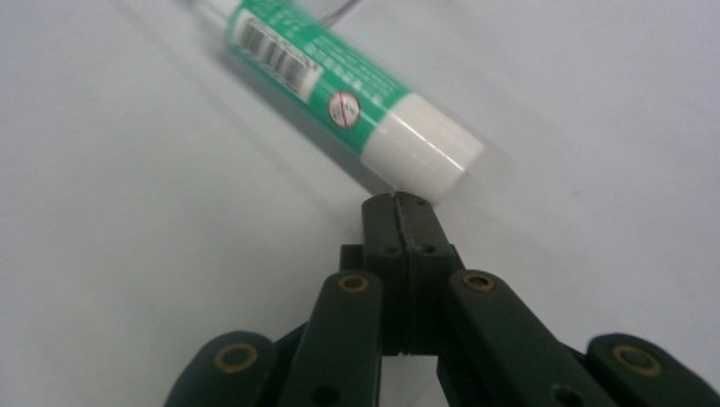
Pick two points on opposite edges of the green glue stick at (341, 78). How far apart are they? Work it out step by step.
Physical size ≈ 2.2 cm
Opposite edges: (314, 114), (359, 55)
Size in the image = √((359 - 314)² + (114 - 55)²) = 74 px
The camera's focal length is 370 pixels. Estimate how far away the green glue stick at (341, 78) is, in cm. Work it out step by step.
Distance from the camera = focal length × physical size / size in the image = 370 × 2.2 / 74 = 11.0 cm
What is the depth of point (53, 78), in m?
0.133
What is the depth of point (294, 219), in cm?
11.9
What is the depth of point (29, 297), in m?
0.117
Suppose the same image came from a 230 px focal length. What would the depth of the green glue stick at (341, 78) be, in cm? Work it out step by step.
Distance from the camera = focal length × physical size / size in the image = 230 × 2.2 / 74 = 6.8 cm
